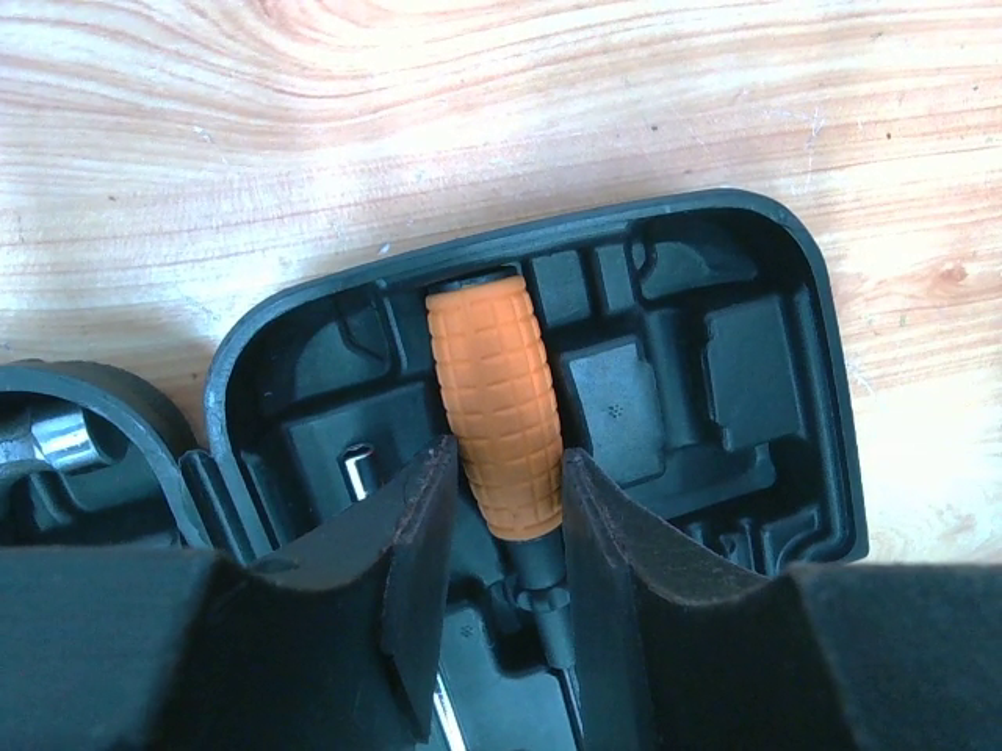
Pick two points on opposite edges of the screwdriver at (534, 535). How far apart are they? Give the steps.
Physical span ≈ 8.7 cm
Endpoints: (470, 278), (580, 720)
Span in pixels = sqrt((580 - 470)^2 + (720 - 278)^2) = 455 px
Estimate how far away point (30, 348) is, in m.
0.14
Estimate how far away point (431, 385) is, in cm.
15.1
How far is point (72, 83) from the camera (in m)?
0.13
